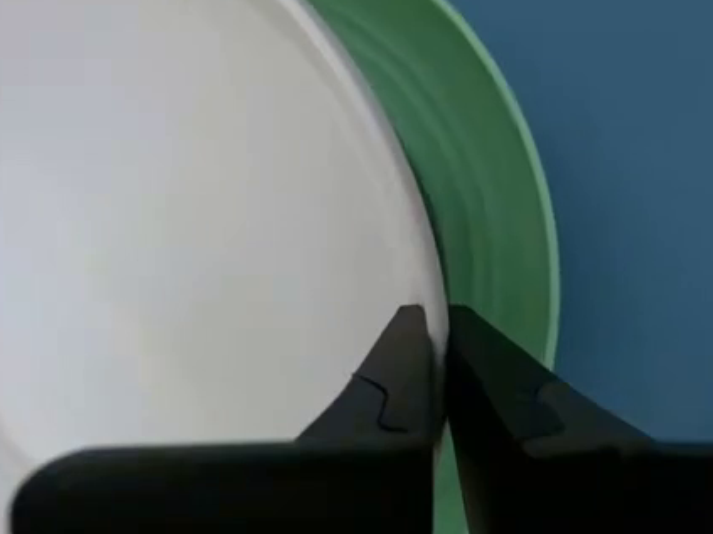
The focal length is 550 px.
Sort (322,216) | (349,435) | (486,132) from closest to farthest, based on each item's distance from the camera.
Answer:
1. (349,435)
2. (322,216)
3. (486,132)

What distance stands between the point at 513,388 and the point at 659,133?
0.470 feet

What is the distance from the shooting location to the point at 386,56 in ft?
0.555

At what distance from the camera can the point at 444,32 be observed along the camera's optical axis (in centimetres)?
15.5

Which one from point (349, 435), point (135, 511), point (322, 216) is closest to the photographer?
point (135, 511)

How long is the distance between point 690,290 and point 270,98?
150 millimetres

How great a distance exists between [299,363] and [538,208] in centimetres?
8.1

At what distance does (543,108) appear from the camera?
0.183 meters

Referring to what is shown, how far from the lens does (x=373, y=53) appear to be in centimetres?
17.1

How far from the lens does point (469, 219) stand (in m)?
0.174

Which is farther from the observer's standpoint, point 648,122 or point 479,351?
point 648,122

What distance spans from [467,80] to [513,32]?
0.043 m

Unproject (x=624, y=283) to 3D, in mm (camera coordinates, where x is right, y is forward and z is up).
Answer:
(90, 180, -6)

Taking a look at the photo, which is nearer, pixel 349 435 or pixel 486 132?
pixel 349 435

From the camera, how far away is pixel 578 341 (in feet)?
0.603

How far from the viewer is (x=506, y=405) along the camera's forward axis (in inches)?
2.71

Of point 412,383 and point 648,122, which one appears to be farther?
point 648,122

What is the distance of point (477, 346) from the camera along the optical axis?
87mm

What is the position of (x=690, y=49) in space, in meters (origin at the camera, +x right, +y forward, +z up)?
(0.110, 0.172, 0.071)

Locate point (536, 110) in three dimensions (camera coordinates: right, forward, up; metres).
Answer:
(0.062, 0.183, 0.054)

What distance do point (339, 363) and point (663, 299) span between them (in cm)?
12.2

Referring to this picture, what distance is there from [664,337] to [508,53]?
0.361ft

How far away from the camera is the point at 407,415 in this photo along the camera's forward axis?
65mm
